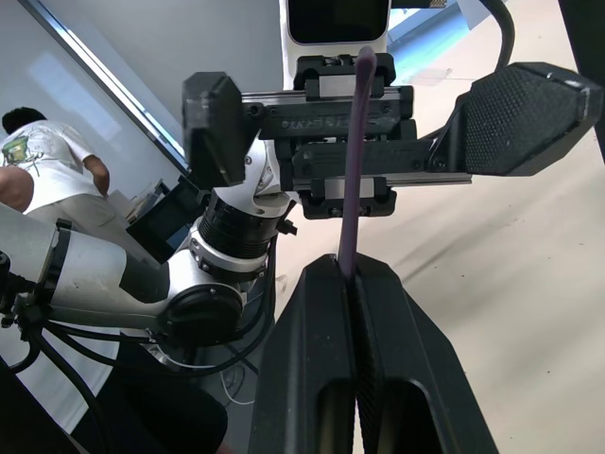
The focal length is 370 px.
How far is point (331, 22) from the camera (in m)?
0.142
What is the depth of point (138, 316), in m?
0.282
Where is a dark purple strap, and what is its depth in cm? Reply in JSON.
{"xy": [354, 161], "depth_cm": 8.2}
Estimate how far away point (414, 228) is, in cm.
35.5
